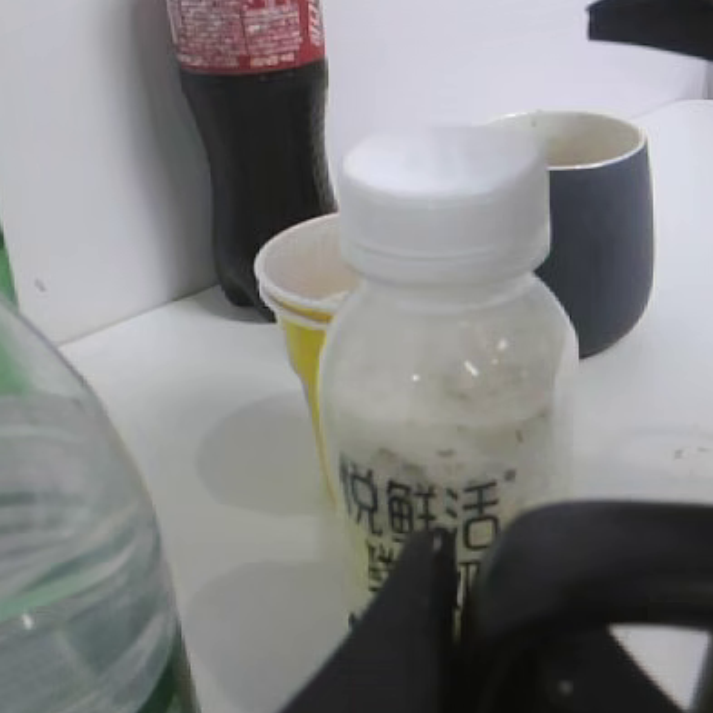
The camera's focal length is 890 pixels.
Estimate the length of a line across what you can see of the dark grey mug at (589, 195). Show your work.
Real size ≈ 10.3 cm
Edges: (569, 112), (623, 336)
Size in pixels = √((623 - 569)² + (336 - 112)²) = 230 px
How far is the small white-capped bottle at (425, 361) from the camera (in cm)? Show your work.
Real size ≈ 5.2 cm
Edges: (320, 370), (575, 349)
Size in pixels = √((575 - 320)² + (370 - 349)²) = 256 px
Depth = focal length × real size / size in pixels = 890 × 5.2 / 256 = 18.1 cm
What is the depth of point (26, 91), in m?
0.360
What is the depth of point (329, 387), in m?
0.177
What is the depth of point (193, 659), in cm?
24.9
